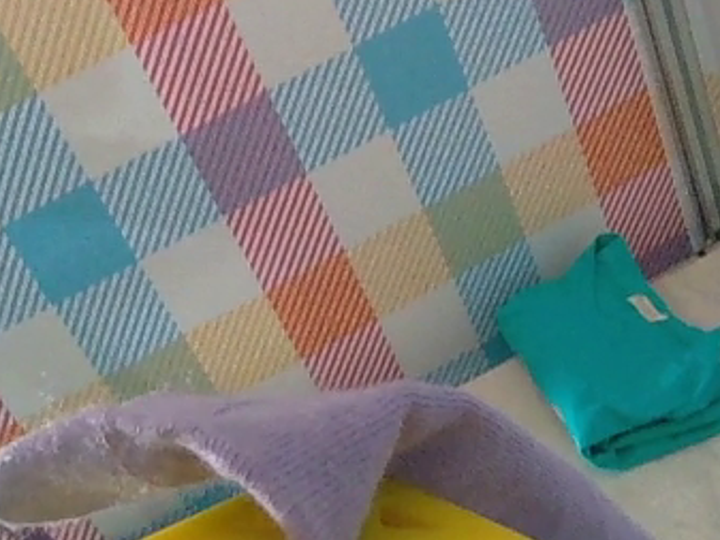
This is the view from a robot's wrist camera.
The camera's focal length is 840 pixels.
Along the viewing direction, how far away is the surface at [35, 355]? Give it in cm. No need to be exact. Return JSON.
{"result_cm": 76}
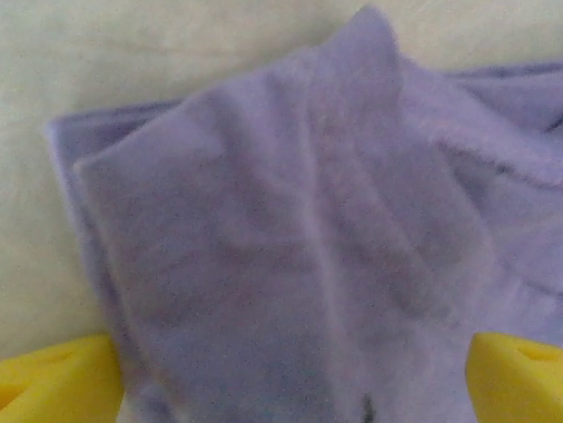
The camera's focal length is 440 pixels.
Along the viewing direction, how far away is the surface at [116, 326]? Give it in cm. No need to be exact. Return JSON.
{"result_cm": 9}
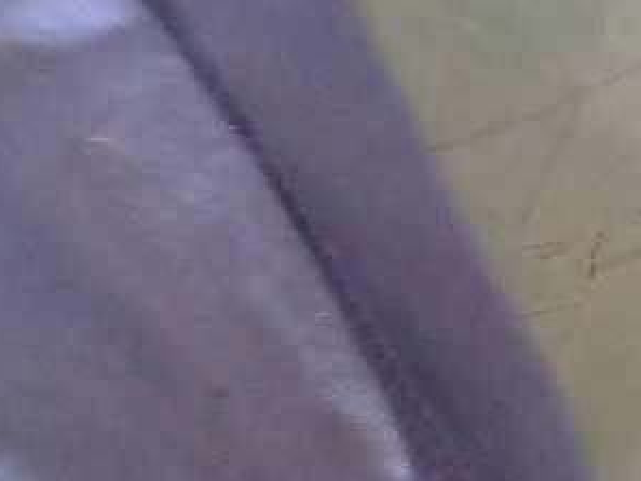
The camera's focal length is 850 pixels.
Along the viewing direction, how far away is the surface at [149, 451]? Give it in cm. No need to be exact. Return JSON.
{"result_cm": 11}
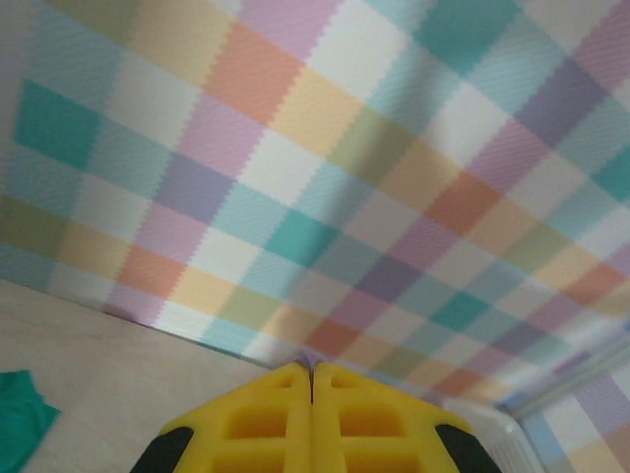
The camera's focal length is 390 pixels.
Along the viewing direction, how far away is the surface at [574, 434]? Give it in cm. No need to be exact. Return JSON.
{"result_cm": 83}
